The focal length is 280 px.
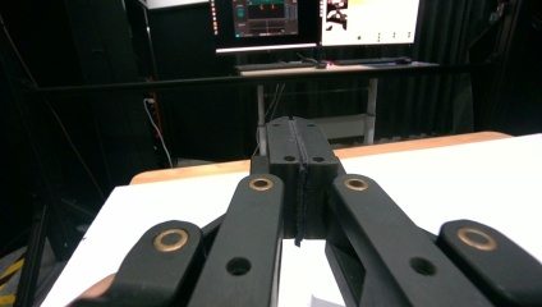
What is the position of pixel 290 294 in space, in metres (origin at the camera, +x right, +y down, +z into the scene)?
(0.016, 0.114, 0.223)

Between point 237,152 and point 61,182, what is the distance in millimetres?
1076

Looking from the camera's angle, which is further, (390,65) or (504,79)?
(390,65)

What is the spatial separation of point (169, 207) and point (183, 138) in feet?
5.87

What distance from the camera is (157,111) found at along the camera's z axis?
197.4 centimetres

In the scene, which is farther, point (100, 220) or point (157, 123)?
point (157, 123)

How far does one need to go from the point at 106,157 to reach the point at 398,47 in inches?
80.07

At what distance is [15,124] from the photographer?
1.03 m

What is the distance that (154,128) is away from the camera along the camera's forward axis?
76.40 inches

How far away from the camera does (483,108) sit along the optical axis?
3.941 feet

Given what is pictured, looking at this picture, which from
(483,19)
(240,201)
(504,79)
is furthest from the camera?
(483,19)

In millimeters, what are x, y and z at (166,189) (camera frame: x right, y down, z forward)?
(-153, 53, 406)

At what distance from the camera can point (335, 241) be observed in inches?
3.26

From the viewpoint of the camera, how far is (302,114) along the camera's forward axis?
245.0 centimetres

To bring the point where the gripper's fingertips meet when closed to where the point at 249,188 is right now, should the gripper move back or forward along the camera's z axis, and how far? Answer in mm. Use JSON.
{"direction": "back", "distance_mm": 35}

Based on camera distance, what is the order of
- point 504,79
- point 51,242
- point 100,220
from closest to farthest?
point 100,220 < point 504,79 < point 51,242

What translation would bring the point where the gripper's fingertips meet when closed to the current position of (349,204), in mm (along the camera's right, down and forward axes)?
(10, 11, -42)

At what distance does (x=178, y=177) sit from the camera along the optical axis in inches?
19.35

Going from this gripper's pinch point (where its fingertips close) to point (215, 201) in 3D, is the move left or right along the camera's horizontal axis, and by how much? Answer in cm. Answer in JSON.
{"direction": "left", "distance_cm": 8.4}

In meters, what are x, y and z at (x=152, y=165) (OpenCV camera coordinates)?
(-0.651, 0.065, 1.524)

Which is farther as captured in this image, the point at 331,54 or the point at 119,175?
the point at 331,54

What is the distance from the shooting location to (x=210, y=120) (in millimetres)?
1988

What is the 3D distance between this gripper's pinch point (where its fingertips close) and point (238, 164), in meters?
0.42

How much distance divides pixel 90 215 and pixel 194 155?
913 mm

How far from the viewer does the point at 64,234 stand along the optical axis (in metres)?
1.20

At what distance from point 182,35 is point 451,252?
2.13m

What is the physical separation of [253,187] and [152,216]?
306 millimetres
